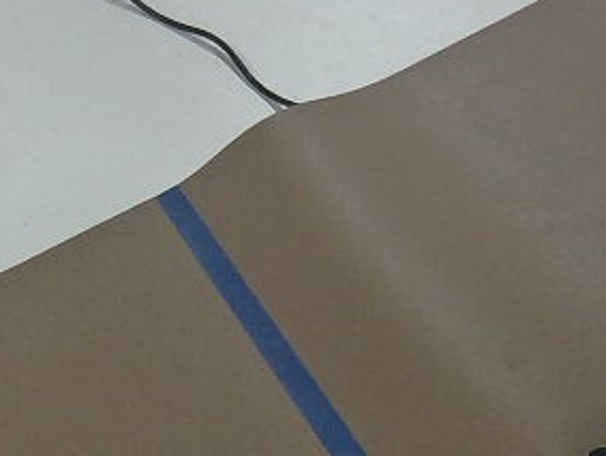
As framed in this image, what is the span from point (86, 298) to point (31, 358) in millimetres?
30

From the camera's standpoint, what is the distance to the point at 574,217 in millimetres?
371

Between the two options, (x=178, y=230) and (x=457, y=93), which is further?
(x=457, y=93)

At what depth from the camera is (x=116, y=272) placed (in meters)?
0.368

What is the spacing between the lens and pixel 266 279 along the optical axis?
0.363m

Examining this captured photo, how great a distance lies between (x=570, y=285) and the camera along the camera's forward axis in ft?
1.160

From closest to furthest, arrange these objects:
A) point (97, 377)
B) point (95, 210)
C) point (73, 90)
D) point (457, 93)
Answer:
point (97, 377), point (457, 93), point (95, 210), point (73, 90)

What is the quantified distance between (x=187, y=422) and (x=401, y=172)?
0.129 metres

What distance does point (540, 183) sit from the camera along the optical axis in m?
0.381

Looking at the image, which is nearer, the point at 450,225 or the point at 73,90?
the point at 450,225

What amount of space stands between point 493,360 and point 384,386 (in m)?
0.038

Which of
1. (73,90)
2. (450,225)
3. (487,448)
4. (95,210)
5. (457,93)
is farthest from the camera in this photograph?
(73,90)

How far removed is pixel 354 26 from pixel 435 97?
0.191 m

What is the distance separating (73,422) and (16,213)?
21.4 centimetres

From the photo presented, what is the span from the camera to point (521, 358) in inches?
13.32

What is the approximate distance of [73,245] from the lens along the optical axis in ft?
1.236

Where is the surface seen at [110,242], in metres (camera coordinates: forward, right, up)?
(0.376, -0.073, -0.006)

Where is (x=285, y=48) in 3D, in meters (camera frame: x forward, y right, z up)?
(0.582, -0.010, 0.102)

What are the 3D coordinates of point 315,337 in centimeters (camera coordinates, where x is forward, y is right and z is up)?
(34.7, 0.5, -3.8)

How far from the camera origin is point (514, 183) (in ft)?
1.252

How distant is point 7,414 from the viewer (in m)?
0.337

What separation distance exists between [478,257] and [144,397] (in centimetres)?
12.9

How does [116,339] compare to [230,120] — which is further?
[230,120]
